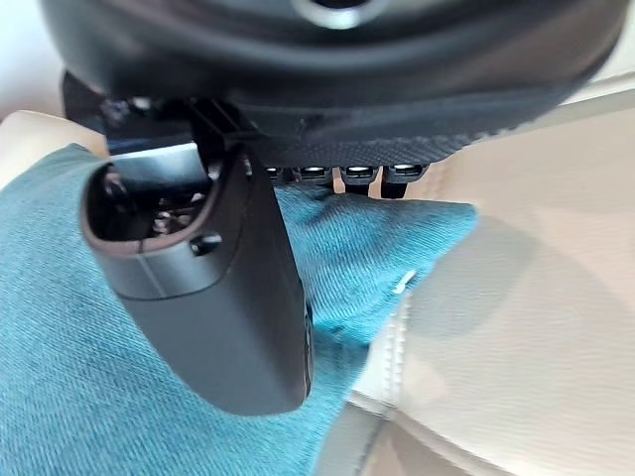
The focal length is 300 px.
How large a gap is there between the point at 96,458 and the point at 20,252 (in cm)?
11.9

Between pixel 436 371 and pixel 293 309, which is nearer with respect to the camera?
pixel 293 309

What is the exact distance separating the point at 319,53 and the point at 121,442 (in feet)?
0.497

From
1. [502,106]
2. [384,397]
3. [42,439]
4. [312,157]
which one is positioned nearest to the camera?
[502,106]

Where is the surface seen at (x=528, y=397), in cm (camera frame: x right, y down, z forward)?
(8.5, 6.5, 12.5)

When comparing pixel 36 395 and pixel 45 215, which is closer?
pixel 36 395

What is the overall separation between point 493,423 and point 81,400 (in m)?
0.173

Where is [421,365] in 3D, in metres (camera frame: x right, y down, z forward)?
(0.049, 0.063, 0.152)

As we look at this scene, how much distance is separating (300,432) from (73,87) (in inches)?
5.67

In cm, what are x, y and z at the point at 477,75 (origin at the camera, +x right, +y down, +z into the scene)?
(2.2, -2.4, 4.2)

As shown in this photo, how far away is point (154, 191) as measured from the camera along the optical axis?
0.177 feet

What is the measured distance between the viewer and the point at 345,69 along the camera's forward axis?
1.67 inches

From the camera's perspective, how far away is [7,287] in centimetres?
14.7

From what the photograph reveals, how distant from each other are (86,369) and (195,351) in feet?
0.320

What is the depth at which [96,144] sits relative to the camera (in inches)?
11.25

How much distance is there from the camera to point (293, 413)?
0.132 meters

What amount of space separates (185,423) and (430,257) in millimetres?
123

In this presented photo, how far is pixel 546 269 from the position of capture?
0.131 m

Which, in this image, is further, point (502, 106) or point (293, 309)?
point (293, 309)

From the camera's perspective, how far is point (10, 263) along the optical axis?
0.156m

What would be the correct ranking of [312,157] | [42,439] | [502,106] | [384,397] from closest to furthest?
[502,106], [312,157], [42,439], [384,397]

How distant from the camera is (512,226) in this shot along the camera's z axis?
142 millimetres

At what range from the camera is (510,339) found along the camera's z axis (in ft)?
0.433
